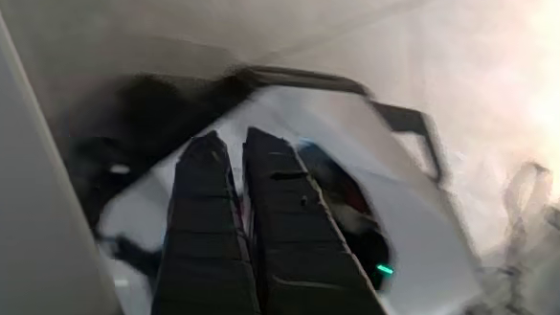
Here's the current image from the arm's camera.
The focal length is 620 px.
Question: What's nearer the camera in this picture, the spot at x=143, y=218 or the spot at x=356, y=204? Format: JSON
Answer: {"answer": "spot at x=143, y=218"}

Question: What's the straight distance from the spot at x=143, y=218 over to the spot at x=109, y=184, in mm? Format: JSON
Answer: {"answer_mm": 58}

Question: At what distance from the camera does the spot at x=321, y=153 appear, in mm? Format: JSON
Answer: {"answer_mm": 803}

